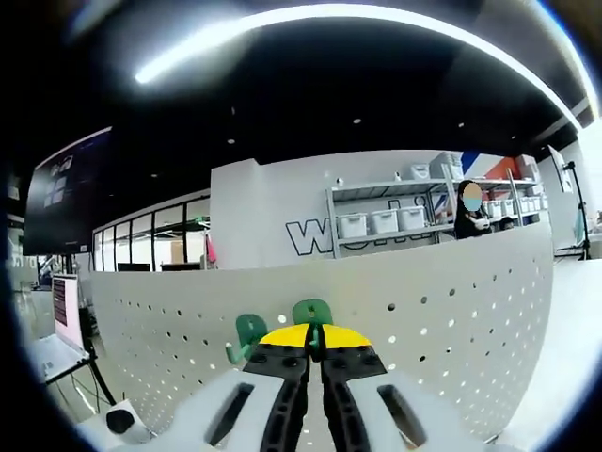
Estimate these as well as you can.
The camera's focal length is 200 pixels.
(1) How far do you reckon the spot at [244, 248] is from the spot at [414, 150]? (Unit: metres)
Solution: roughly 2.99 m
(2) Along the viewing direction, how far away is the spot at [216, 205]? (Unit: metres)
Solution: roughly 2.63 m
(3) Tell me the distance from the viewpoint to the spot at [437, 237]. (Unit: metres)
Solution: roughly 2.46 m
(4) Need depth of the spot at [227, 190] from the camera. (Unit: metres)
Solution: roughly 2.67 m
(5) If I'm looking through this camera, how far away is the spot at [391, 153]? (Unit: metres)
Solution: roughly 2.73 m
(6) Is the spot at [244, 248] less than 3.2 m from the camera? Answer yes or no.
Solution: yes
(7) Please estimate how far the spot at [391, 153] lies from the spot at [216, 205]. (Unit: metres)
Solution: roughly 2.74 m
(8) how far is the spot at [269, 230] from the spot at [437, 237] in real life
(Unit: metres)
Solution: roughly 2.39 m
